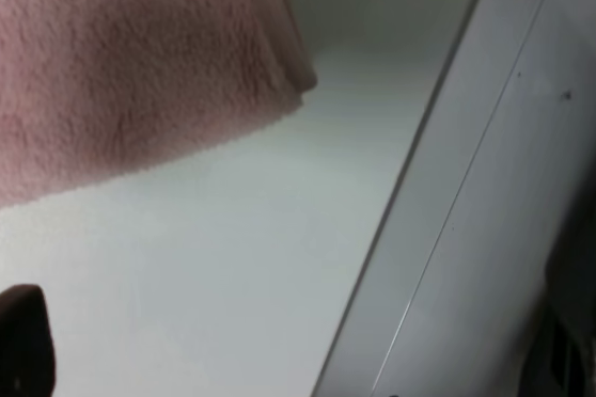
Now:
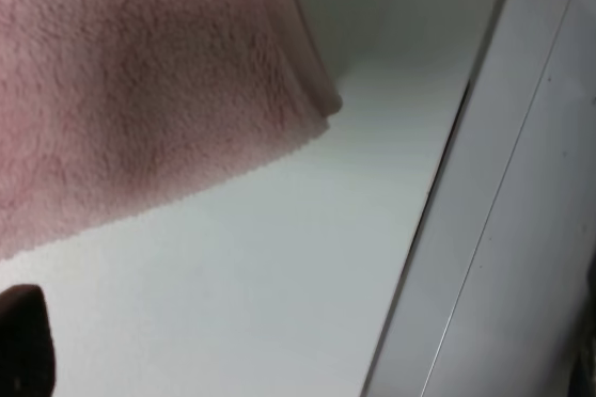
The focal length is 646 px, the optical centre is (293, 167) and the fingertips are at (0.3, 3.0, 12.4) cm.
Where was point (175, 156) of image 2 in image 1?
[144, 124]
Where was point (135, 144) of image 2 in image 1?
[101, 109]
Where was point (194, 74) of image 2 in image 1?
[167, 40]
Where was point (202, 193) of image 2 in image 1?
[170, 165]
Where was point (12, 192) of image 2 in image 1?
out of view
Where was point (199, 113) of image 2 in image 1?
[170, 81]
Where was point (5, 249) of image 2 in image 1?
out of view
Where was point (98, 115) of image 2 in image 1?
[64, 77]
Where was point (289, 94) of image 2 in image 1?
[265, 67]
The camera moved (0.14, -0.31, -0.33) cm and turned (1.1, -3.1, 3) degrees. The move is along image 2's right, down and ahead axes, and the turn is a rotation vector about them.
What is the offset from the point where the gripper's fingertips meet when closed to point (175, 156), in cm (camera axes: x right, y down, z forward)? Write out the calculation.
Match in image 1: (144, 124)
Lens distortion: small
With the camera's turn undone = (144, 124) rotated by (-1.1, 3.1, -3) degrees = (179, 144)
Disparity in y = 144 - 156 = -12 px
Pixels from centre = 144 - 167 = -23 px
Depth = (focal length * move down - pixels from centre * move ahead) / disparity = (646 * (-0.31) - (-23) * (-0.33)) / (-12) = (-200.26 - 7.59) / (-12) = -207.85 / (-12) = 17.3 cm
Right of the camera = (x - centre x) * depth / focal length = (175 - 293) * 17.3 / 646 = -3.2 cm
Down from the camera = (y - centre y) * depth / focal length = (156 - 167) * 17.3 / 646 = -0.3 cm
From the fingertips = (right, down, depth) - fingertips = (-3.2, -0.3, 17.3) - (0.3, 3.0, 12.4) = (-3.5, -3.3, 4.9) cm
Would the fingertips close on that exact spot? no
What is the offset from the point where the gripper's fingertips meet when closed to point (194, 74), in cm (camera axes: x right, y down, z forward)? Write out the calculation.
Match in image 1: (167, 40)
Lens distortion: small
With the camera's turn undone = (167, 40) rotated by (-1.1, 3.1, -3) degrees = (197, 60)
Disparity in y = 60 - 74 = -14 px
Pixels from centre = 60 - 167 = -107 px
Depth = (focal length * move down - pixels from centre * move ahead) / disparity = (646 * (-0.31) - (-107) * (-0.33)) / (-14) = (-200.26 - 35.31) / (-14) = -235.57 / (-14) = 16.8 cm
Right of the camera = (x - centre x) * depth / focal length = (194 - 293) * 16.8 / 646 = -2.6 cm
Down from the camera = (y - centre y) * depth / focal length = (74 - 167) * 16.8 / 646 = -2.4 cm
From the fingertips = (right, down, depth) - fingertips = (-2.6, -2.4, 16.8) - (0.3, 3.0, 12.4) = (-2.9, -5.4, 4.4) cm
Would the fingertips close on that exact spot? no
